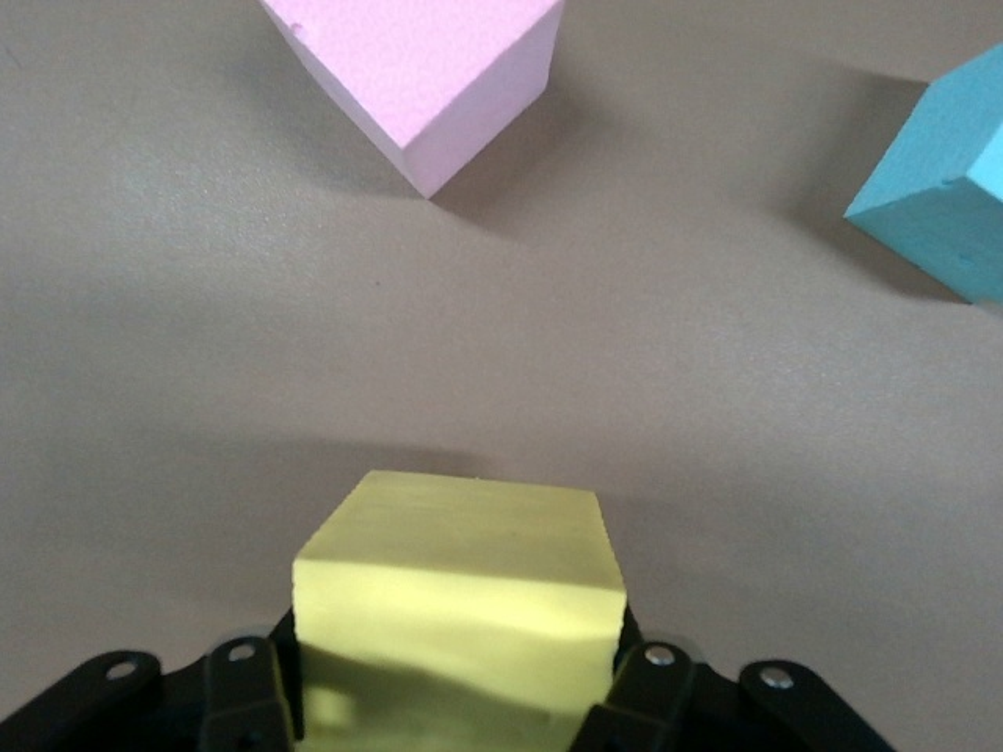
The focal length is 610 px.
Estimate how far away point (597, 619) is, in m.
0.11
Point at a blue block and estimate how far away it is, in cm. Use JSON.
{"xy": [931, 199], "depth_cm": 18.4}
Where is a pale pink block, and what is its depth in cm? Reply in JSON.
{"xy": [430, 74], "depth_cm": 15.6}
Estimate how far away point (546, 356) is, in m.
0.23
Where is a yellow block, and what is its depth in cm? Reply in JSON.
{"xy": [458, 602], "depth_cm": 11.2}
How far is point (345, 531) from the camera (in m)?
0.13
